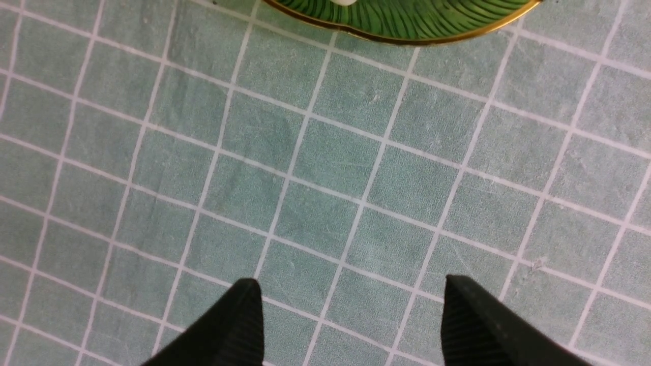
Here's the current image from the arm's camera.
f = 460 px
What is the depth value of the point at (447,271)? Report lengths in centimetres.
Roughly 28.3 centimetres from the viewpoint.
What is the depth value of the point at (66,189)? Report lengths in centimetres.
Roughly 30.5 centimetres from the viewpoint.
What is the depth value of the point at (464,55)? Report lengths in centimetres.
Roughly 26.9 centimetres from the viewpoint.
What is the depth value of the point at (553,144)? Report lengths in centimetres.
Roughly 26.9 centimetres from the viewpoint.
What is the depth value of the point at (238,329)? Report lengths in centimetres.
Roughly 9.7 centimetres from the viewpoint.
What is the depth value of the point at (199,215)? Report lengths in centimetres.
Roughly 29.7 centimetres from the viewpoint.
